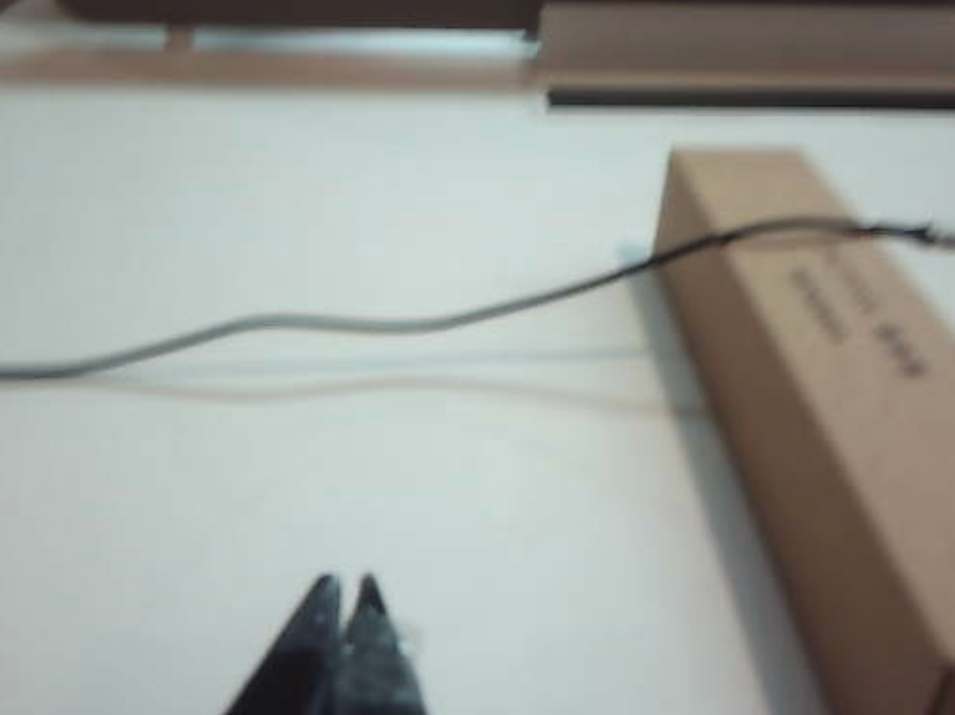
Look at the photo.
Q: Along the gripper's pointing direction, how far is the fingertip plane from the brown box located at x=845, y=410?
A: 14.8 centimeters forward.
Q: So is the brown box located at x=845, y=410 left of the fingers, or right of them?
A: I'm going with right.
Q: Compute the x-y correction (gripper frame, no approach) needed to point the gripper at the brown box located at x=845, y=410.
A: Shift 13.5 centimeters right and 9.1 centimeters down.
